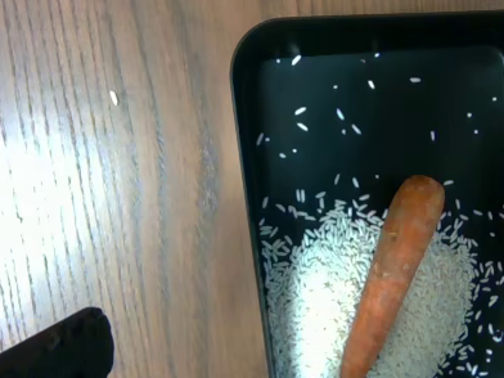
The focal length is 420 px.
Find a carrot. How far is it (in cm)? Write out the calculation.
Pixel: (417, 207)
Endpoints: (368, 278), (406, 292)
Apparent size = sqrt((406 - 368)**2 + (292 - 278)**2) = 40 px
Real size ~ 2.1 cm
Distance = focal length * real size / apparent size = 420 * 2.1 / 40 = 22.1 cm
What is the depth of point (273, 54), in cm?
21.8
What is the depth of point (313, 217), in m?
0.236
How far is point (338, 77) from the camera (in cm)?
23.2
